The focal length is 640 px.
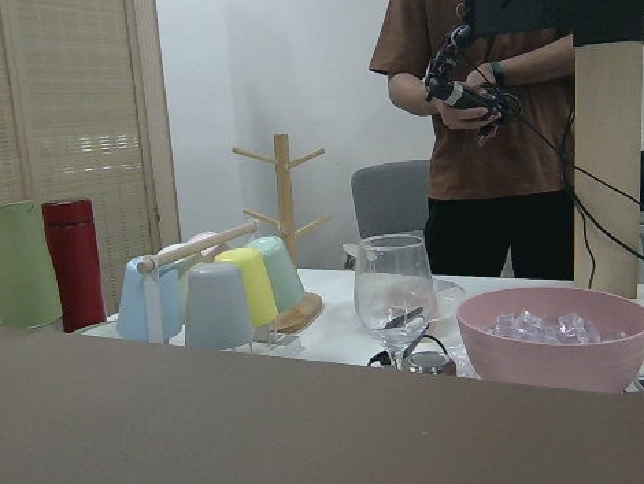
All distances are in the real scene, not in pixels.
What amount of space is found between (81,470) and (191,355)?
0.192 meters

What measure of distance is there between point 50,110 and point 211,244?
1.067 meters

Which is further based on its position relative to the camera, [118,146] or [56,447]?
[118,146]

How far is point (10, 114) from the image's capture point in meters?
1.520

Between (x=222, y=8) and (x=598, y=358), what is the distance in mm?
2353

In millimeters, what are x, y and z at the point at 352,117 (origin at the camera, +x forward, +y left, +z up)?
(2503, -121, 492)

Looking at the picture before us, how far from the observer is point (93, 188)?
5.793 feet

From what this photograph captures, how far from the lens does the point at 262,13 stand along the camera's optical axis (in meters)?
2.533

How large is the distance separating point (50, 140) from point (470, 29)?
3.636ft

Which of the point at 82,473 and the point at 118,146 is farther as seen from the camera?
the point at 118,146

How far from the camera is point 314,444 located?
422 millimetres

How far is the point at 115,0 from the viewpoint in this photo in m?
1.792

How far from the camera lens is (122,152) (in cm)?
184.4

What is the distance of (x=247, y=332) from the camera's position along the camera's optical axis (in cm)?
69.7

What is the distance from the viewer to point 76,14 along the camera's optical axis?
1.682 m

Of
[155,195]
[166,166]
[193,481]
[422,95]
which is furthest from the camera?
[166,166]

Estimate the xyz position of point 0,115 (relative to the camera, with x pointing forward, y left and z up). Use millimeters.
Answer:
(1494, 754, 296)

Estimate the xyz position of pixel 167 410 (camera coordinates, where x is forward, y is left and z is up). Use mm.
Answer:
(487, 117, -128)

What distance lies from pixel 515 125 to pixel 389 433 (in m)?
1.098

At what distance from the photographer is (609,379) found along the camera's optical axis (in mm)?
600

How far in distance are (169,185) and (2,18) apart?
31.04 inches

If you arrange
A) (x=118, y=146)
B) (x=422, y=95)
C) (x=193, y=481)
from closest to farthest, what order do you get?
(x=193, y=481) → (x=422, y=95) → (x=118, y=146)

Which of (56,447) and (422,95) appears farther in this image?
(422,95)
